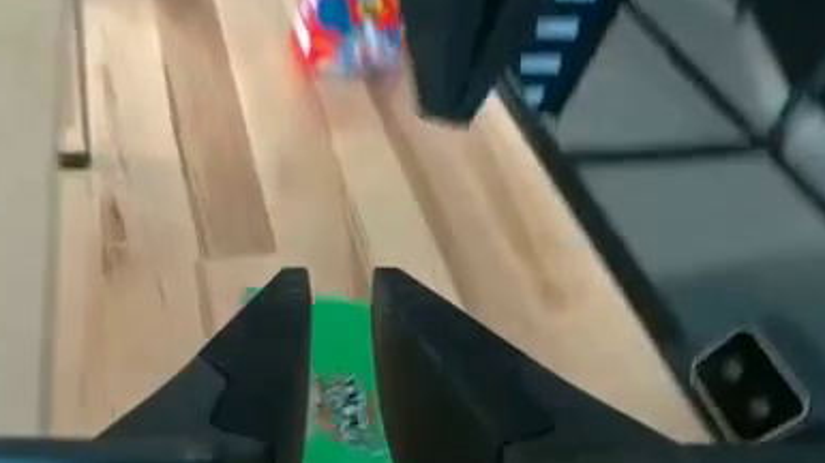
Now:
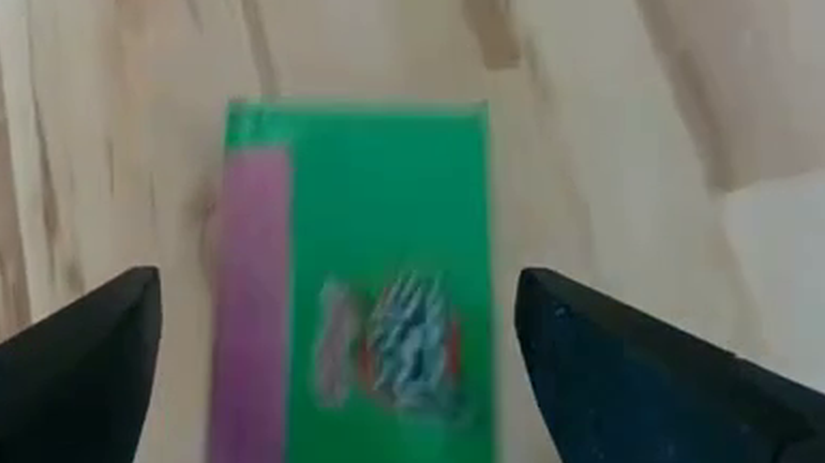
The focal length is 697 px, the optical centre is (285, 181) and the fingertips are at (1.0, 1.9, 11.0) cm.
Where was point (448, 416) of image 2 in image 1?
[368, 447]
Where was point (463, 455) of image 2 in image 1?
out of view
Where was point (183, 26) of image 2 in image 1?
[153, 304]
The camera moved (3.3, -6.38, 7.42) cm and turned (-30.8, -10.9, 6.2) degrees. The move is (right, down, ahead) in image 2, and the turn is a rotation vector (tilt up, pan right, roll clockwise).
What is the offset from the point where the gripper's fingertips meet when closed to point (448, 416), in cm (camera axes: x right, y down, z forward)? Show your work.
Match in image 1: (368, 447)
Lens distortion: small
Corrected for the turn = (368, 447) rotated by (30.8, 10.9, -6.2) degrees = (510, 44)
Disparity in y = 44 - 416 = -372 px
Pixels from centre = 44 - 181 = -137 px
Depth = (focal length × move down - pixels from centre × move ahead) / disparity = (697 × (-6.38) - (-137) × 7.42) / (-372) = (-4446.86 - (-1016.54)) / (-372) = -3430.32 / (-372) = 9.2 cm
Right of the camera = (x - centre x) × depth / focal length = (448 - 285) × 9.2 / 697 = 2.2 cm
Down from the camera = (y - centre y) × depth / focal length = (416 - 181) × 9.2 / 697 = 3.1 cm
Offset = (right, down, depth) - fingertips = (2.2, 3.1, 9.2) - (1.0, 1.9, 11.0) = (1.2, 1.2, -1.8) cm
Would closing now pinch that exact spot? yes
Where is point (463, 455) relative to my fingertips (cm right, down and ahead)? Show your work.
Match in image 1: out of view, so can't triangulate
Estimated depth ≈ 9.2 cm
Right of the camera = (x - centre x) × depth / focal length = (463 - 285) × 9.2 / 697 = 2.3 cm
Down from the camera = (y - centre y) × depth / focal length = (455 - 181) × 9.2 / 697 = 3.6 cm
Offset = (right, down, depth) - fingertips = (2.3, 3.6, 9.2) - (1.0, 1.9, 11.0) = (1.3, 1.7, -1.8) cm
Would closing now pinch that exact spot? maybe
